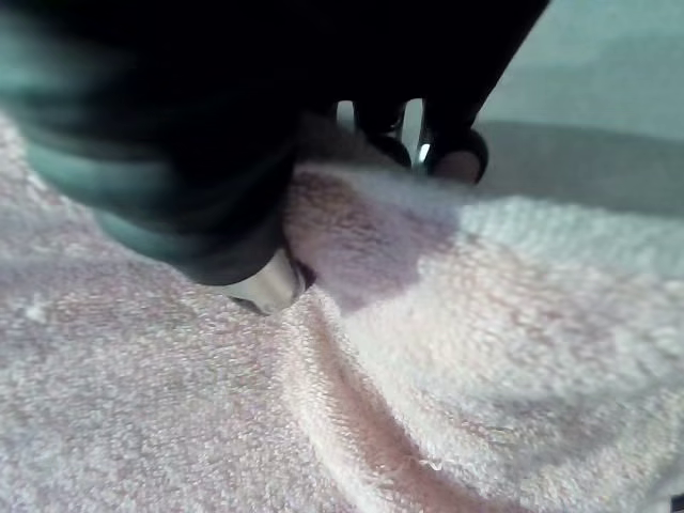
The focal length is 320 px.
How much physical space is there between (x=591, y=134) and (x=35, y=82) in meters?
0.19

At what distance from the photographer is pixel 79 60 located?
0.04 meters

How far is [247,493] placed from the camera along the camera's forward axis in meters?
0.11

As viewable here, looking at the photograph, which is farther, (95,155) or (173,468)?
(173,468)

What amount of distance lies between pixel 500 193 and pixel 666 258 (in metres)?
0.07

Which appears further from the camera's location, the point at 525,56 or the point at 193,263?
the point at 525,56

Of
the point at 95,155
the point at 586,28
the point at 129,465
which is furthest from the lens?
the point at 586,28

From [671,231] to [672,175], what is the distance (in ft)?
0.17

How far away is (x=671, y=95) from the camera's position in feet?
0.46

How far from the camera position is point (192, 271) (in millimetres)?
73

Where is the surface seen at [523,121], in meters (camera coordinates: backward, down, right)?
(-0.143, -0.066, 0.085)

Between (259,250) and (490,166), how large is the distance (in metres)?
0.12

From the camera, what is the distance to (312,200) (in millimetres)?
101

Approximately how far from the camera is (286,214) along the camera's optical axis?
9.7 cm

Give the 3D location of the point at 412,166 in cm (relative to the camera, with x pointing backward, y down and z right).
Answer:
(-11.4, -3.7, 2.8)

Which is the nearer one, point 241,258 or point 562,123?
point 241,258

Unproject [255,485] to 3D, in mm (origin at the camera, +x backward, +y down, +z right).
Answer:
(-109, 74, -26)

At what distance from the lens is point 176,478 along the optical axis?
10.8 centimetres

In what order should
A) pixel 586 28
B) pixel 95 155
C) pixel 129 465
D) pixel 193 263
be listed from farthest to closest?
pixel 586 28, pixel 129 465, pixel 193 263, pixel 95 155

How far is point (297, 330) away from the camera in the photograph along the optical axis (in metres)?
0.12

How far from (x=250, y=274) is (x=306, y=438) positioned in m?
0.07

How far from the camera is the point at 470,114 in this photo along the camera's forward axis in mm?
95

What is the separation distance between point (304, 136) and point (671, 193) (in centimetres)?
17.2
